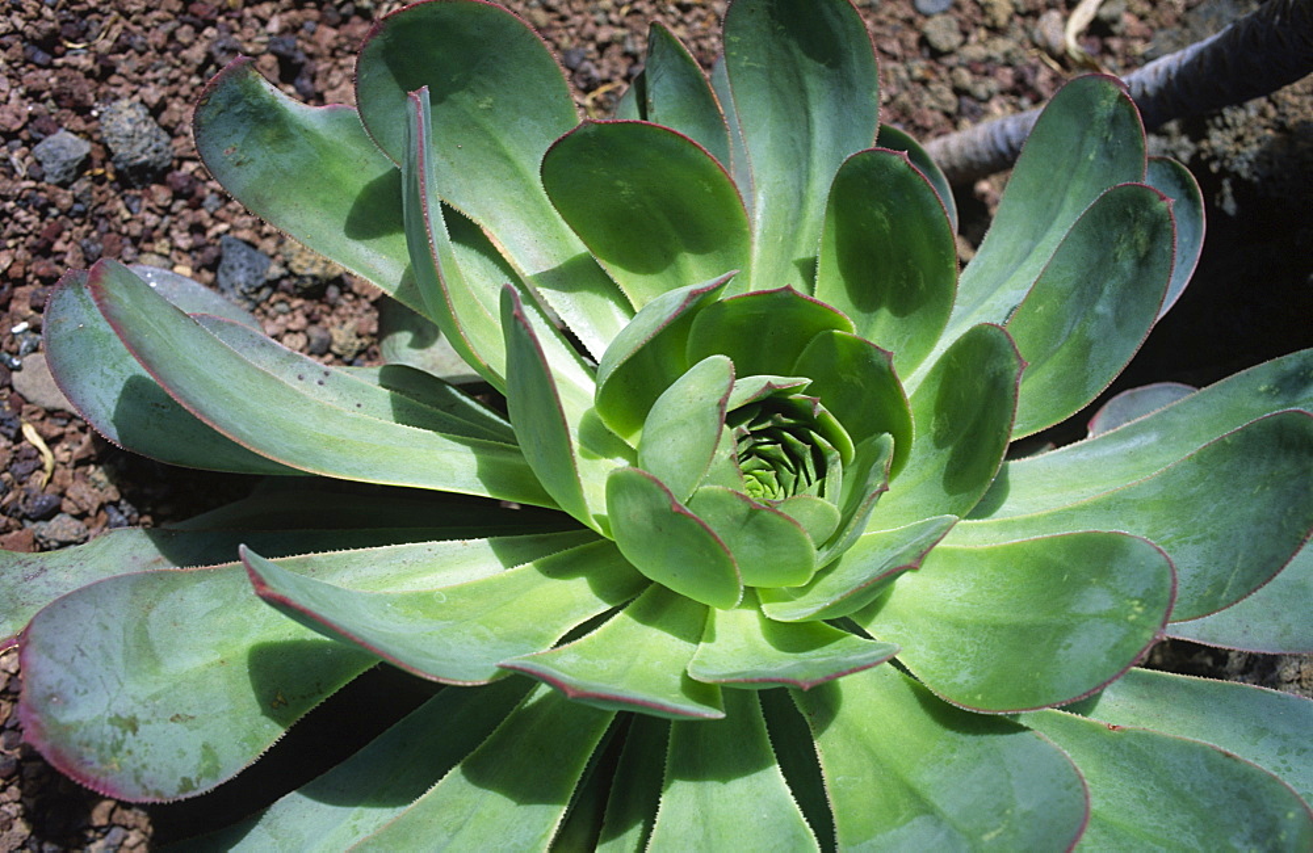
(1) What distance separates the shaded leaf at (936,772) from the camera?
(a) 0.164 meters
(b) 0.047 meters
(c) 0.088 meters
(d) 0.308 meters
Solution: (d)
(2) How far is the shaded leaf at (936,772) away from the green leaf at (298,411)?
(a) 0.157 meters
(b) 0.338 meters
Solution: (a)
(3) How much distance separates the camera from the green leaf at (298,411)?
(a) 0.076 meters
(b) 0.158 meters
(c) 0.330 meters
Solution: (c)
